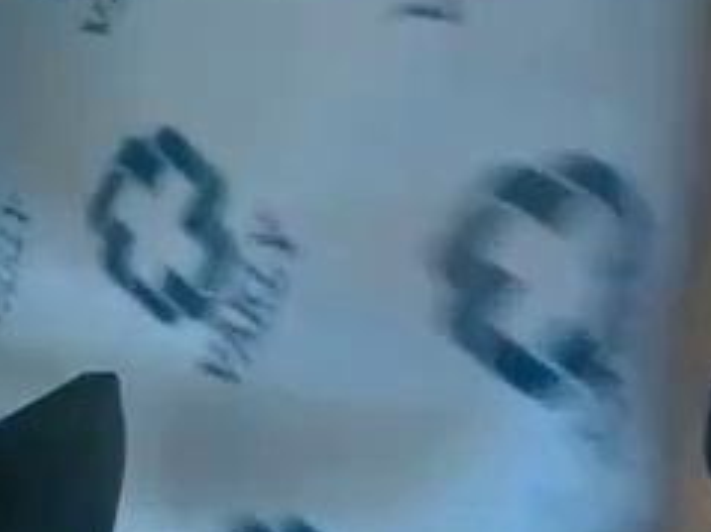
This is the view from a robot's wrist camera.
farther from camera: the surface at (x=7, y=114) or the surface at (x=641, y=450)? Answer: The surface at (x=7, y=114)
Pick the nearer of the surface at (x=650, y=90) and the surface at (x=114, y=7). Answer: The surface at (x=650, y=90)
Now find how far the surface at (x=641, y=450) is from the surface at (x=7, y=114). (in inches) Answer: Approx. 4 in
